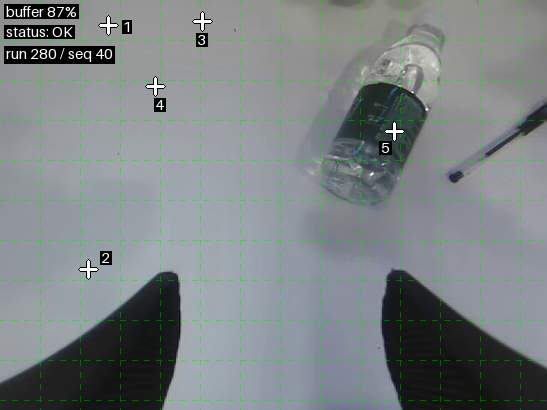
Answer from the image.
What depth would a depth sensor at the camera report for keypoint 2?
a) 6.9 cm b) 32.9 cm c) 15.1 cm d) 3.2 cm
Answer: b
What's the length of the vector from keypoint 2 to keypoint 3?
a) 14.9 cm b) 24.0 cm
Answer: b
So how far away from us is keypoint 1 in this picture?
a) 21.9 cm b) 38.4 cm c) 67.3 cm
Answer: b
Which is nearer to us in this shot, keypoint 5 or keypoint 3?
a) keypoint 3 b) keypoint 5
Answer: b
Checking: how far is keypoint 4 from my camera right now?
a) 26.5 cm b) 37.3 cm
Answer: b
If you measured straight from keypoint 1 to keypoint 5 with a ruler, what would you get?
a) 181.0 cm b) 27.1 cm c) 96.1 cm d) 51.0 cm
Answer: b
